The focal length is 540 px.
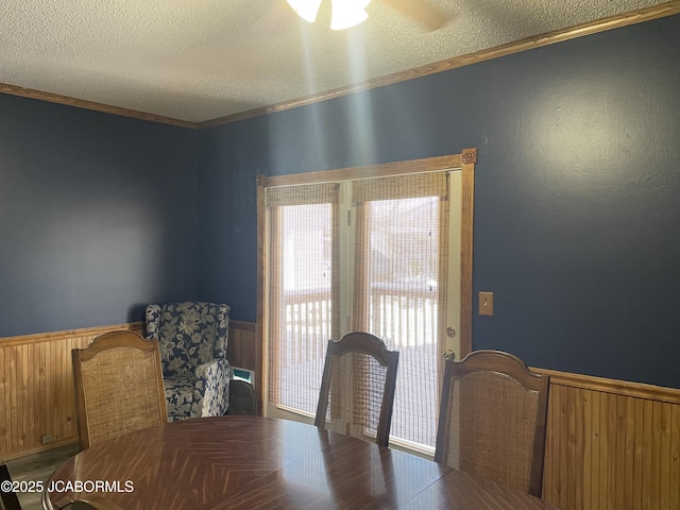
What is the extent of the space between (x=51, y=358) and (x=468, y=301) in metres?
2.96

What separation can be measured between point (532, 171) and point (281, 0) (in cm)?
150

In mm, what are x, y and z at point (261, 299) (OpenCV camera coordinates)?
(-614, 347, 4246)

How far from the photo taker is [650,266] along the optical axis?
2445 mm

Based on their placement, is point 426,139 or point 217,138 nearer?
point 426,139

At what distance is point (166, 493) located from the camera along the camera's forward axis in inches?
64.1

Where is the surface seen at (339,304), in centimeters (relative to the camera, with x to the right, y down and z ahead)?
(0, 34, 374)

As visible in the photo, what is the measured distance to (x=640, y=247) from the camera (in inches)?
97.3

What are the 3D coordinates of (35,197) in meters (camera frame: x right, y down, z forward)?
(-2.15, -0.41, 3.80)

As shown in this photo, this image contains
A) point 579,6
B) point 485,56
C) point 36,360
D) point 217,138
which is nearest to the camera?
point 579,6

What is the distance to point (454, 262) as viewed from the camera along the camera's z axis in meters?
3.11

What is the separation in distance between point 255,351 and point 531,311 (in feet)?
7.52

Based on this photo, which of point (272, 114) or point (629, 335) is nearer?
point (629, 335)

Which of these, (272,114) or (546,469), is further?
(272,114)

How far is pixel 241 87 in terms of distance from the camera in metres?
3.66

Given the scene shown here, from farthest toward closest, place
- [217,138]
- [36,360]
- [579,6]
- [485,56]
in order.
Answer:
[217,138] > [36,360] > [485,56] > [579,6]

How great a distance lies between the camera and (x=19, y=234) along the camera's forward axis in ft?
12.3

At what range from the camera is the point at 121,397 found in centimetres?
241

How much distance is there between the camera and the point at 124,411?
94.9 inches

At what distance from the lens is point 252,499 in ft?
5.22

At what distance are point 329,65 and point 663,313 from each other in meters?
2.17

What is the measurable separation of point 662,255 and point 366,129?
6.23 ft

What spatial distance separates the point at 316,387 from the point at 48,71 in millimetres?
2712
